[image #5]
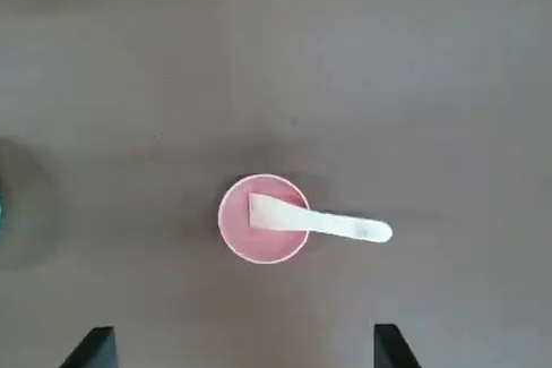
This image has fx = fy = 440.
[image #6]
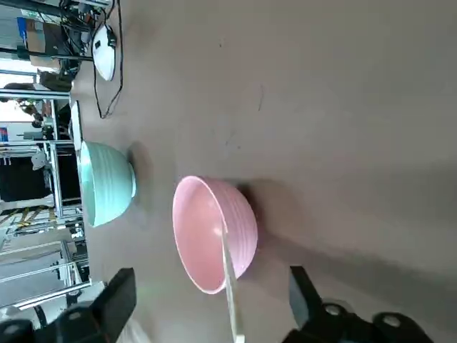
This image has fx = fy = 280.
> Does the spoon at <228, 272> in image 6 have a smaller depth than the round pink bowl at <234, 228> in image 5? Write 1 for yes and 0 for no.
1
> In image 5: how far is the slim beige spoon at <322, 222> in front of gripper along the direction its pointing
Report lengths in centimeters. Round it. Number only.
39
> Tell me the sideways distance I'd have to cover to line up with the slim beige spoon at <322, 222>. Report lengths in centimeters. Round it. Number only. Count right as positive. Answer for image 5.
7
